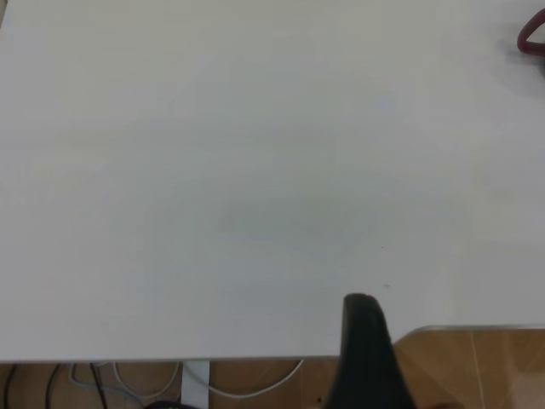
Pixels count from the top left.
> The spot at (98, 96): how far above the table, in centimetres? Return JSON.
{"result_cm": 0.0}
